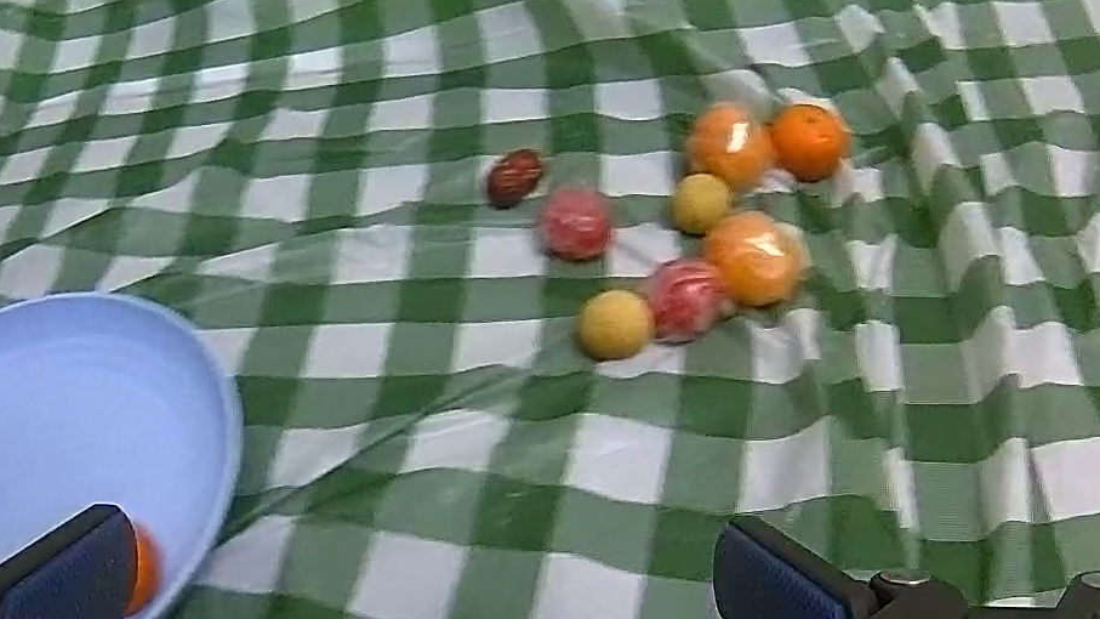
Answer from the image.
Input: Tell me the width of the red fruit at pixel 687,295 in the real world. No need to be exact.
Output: 29 mm
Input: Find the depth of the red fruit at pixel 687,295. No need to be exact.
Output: 332 mm
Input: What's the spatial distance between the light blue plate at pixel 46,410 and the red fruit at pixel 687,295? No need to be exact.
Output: 263 mm
